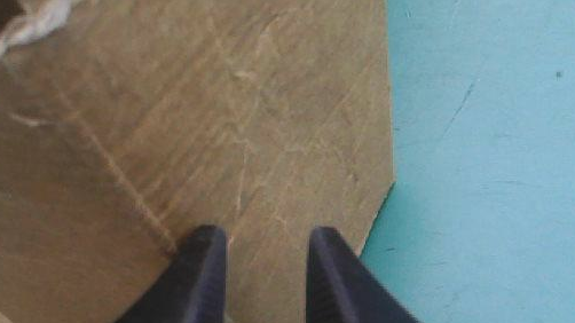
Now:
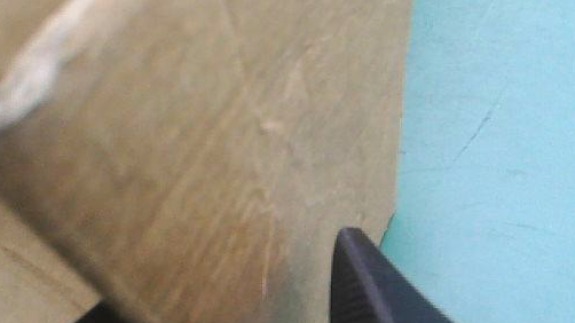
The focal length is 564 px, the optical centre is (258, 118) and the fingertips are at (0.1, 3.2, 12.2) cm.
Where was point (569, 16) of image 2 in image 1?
out of view
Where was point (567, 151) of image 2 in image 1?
[546, 112]
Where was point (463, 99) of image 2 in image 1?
[446, 76]
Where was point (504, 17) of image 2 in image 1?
[476, 0]
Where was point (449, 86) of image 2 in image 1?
[432, 66]
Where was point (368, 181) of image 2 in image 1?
[357, 145]
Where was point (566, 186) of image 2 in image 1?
[548, 143]
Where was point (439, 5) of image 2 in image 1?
out of view
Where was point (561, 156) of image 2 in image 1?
[541, 117]
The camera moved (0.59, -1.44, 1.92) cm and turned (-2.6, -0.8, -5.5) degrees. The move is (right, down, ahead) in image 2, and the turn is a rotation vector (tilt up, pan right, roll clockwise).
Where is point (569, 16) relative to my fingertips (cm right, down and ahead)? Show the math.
Same point in image 1: out of view, so can't triangulate
Depth ≈ 24.3 cm
Right of the camera ≈ 13.2 cm
Down from the camera ≈ -4.4 cm
Offset = (right, down, depth) − fingertips = (13.2, -4.4, 24.3) − (0.1, 3.2, 12.2) = (13.1, -7.6, 12.1) cm
Is that point where the fingertips would close? no
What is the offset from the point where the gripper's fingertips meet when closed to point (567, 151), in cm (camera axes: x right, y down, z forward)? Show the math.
Same point in image 1: (546, 112)
Lens distortion: small
Corrected for the turn = (546, 112) rotated by (2.6, 0.8, 5.5) degrees = (557, 115)
Parallax in y = 115 − 151 = -36 px
Pixels from centre = 115 − 118 = -3 px
Depth = (focal length × move down − pixels from centre × move ahead) / parallax = (564 × (-1.44) − (-3) × 1.92) / (-36) = (-812.16 − (-5.76)) / (-36) = -806.4 / (-36) = 22.4 cm
Right of the camera ≈ 12.1 cm
Down from the camera ≈ 1.3 cm
Offset = (right, down, depth) − fingertips = (12.1, 1.3, 22.4) − (0.1, 3.2, 12.2) = (12.0, -1.9, 10.2) cm
Is that point where the fingertips would close? no
